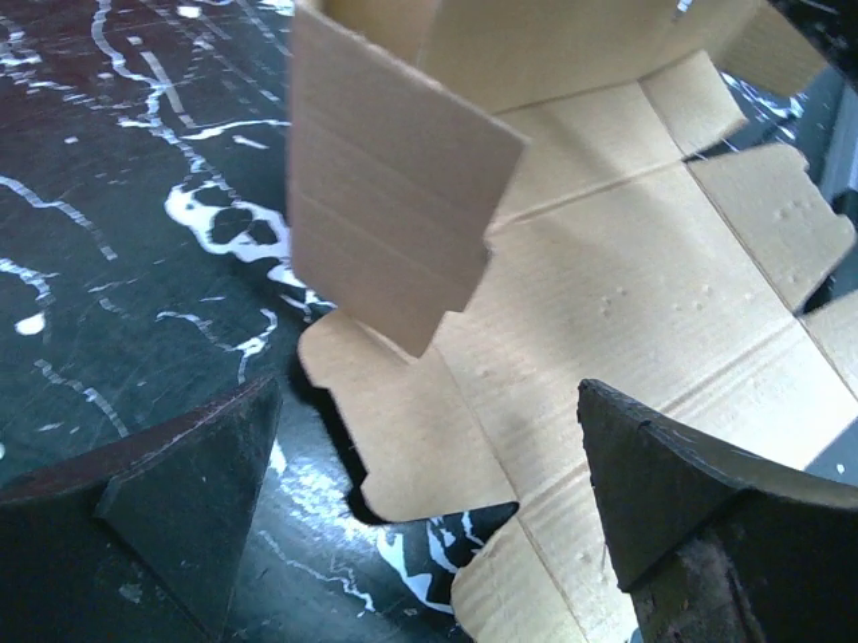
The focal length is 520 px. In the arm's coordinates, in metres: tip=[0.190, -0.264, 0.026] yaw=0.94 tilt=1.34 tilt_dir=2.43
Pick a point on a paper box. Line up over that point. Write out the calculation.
Paper box: at (650, 268)
Spot straight below the gripper: (408, 410)
Error right in the image ~ 0.106 m
Error up in the image ~ 0.074 m
Image right, in the arm's axes = (cos(yaw), sin(yaw)) = (cos(0.94), sin(0.94)) = (0.590, 0.808)
Image up, in the arm's axes = (-sin(yaw), cos(yaw)) = (-0.808, 0.590)
Move = error right * image right + error up * image up = 0.106 * (0.590, 0.808) + 0.074 * (-0.808, 0.590) = (0.003, 0.129) m
Target = tip + move = (0.190, -0.264) + (0.003, 0.129) = (0.193, -0.135) m
Length of the move = sqrt(0.003**2 + 0.129**2) = 0.129 m
Lined up before the move (within 0.02 m)? 0.129 >= 0.02, so no
